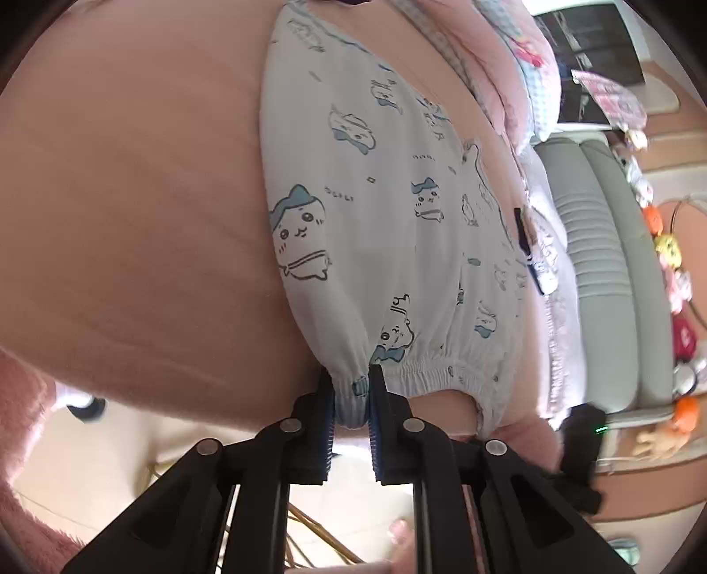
Guess how far the spot at column 303, row 265 is from the lens. In mm, please. -> 108 millimeters
Which of these is closer to the viewer: the spot at column 309, row 224 or the spot at column 147, row 322? -> the spot at column 147, row 322
Is the spot at column 347, row 294 out past 80 millimeters from the camera? (yes/no) -> yes
